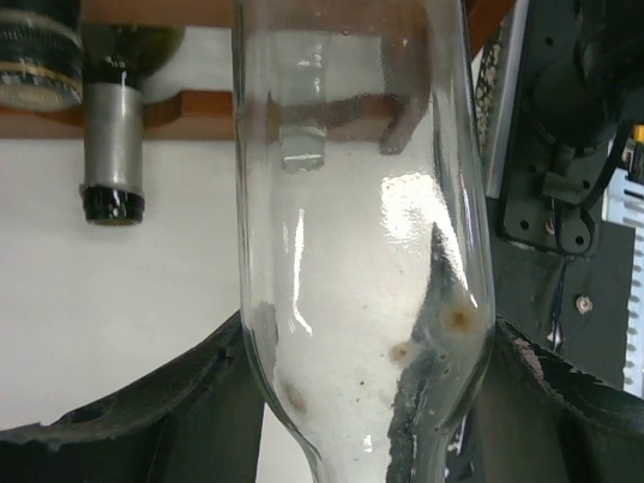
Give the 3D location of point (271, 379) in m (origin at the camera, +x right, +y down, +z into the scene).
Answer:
(-0.010, 0.027, 0.104)

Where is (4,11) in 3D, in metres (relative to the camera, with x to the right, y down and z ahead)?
(-0.091, -0.067, 0.161)

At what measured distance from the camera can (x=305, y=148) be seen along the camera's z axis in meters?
0.107

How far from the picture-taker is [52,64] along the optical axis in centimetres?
16.6

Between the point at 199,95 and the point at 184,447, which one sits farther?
the point at 199,95

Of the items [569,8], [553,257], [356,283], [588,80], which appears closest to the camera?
[356,283]

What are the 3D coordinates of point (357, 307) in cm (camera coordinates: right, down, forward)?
(0.7, 1.3, 10.2)

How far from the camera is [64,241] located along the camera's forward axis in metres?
0.299

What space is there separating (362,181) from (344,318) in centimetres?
2.8

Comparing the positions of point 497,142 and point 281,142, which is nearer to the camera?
point 281,142

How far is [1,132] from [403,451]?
28.5cm

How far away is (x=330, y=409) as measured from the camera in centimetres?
10.2

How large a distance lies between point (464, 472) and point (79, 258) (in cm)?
24.9

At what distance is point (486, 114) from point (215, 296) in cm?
21.1

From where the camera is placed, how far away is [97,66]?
0.885 ft

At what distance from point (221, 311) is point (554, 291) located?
0.208 metres

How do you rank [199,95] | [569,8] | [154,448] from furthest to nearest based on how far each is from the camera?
[569,8] > [199,95] > [154,448]

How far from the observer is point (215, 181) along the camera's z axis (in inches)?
12.45

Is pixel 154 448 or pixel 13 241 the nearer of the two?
pixel 154 448

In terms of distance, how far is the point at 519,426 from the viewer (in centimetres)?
8.8

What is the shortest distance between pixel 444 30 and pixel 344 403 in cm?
8.4

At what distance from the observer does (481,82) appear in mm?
346

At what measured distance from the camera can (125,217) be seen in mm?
272
